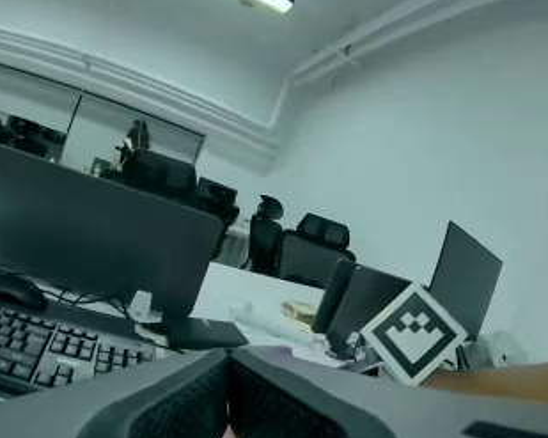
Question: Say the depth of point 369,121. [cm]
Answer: 243.3 cm

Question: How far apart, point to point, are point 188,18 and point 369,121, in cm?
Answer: 260.3 cm

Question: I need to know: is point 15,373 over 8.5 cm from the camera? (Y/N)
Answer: Y

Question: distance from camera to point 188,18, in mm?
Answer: 2864 mm

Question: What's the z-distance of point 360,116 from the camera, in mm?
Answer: 2556 mm

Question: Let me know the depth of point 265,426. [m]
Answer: 0.081 m

